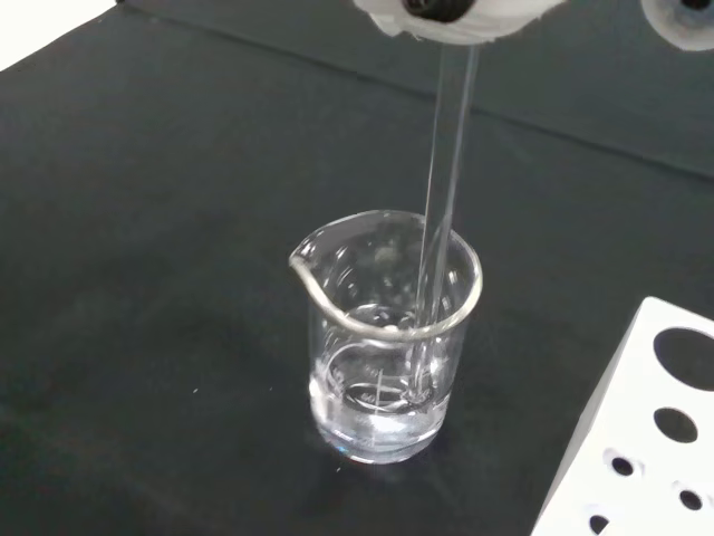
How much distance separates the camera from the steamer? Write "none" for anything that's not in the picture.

none

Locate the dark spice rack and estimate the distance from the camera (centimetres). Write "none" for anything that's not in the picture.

none

